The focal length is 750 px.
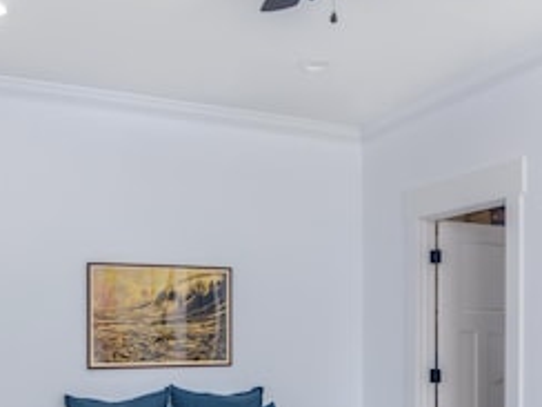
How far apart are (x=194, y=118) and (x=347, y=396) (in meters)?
2.00

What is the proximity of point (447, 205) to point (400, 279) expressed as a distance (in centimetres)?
57

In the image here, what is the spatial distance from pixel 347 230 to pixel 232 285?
91 cm

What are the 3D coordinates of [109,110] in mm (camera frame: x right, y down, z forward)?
(-919, -515, 4272)

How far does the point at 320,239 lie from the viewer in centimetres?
485

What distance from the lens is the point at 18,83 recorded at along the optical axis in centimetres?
394

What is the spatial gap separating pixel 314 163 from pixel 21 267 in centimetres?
198

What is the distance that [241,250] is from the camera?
4.57 meters

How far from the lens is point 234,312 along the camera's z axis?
4.47 meters

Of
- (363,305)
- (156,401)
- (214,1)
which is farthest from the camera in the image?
(363,305)

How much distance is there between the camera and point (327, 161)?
195 inches

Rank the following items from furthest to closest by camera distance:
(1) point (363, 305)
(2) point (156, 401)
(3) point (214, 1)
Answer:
1. (1) point (363, 305)
2. (2) point (156, 401)
3. (3) point (214, 1)

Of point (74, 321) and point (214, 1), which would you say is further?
point (74, 321)

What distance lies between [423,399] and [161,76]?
7.63 ft

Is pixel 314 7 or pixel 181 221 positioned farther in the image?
pixel 181 221

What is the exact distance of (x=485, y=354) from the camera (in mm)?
4573

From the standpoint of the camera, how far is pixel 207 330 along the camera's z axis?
435cm

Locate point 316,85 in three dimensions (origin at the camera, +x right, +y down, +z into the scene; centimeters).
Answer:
(23, -61, 419)

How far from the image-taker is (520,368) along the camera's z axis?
142 inches

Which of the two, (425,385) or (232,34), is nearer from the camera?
(232,34)

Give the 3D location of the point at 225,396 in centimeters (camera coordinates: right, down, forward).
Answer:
(-26, 110, 412)

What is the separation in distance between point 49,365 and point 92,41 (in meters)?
1.70

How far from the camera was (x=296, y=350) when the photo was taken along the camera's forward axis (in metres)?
4.64
